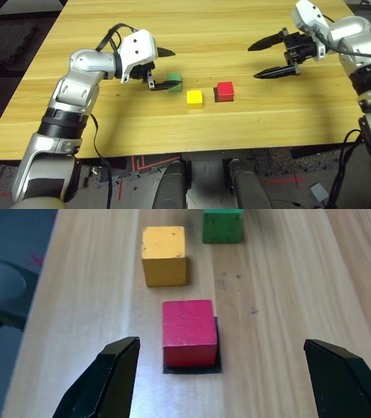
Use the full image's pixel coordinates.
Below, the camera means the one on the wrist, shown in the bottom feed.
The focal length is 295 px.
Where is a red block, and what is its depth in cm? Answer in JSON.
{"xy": [189, 331], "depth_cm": 21.9}
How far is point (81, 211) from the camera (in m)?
0.339
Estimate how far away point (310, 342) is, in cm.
12.6
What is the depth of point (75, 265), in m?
0.299
